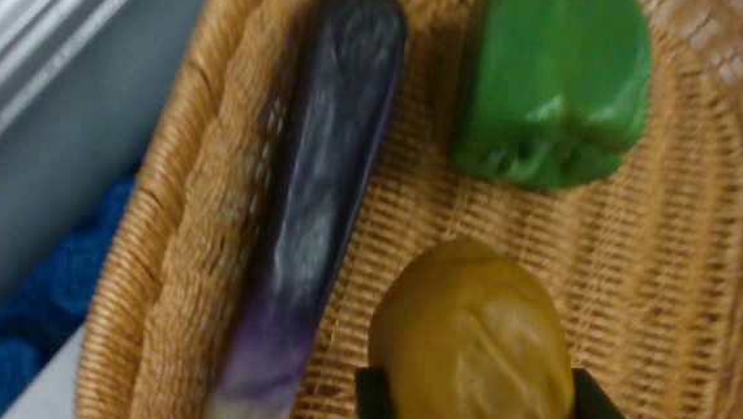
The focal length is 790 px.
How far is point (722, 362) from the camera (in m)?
0.309
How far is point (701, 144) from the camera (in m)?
0.334
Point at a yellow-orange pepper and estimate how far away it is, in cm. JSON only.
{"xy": [484, 379], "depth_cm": 16.3}
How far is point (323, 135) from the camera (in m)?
0.285
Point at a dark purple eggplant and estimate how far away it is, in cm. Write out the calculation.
Location: (316, 202)
Edges: (264, 222), (347, 244)
Span in the image = √((347 - 264)² + (244 - 222)²) = 86 px
Physical span ≈ 3.1 cm
Distance from the camera = focal length · physical span / span in the image = 790 · 3.1 / 86 = 28.5 cm
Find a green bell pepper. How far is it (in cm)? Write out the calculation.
Location: (557, 72)
Edges: (464, 58), (648, 85)
Span in the image = √((648 - 464)² + (85 - 58)²) = 186 px
Physical span ≈ 6.7 cm
Distance from the camera = focal length · physical span / span in the image = 790 · 6.7 / 186 = 28.5 cm
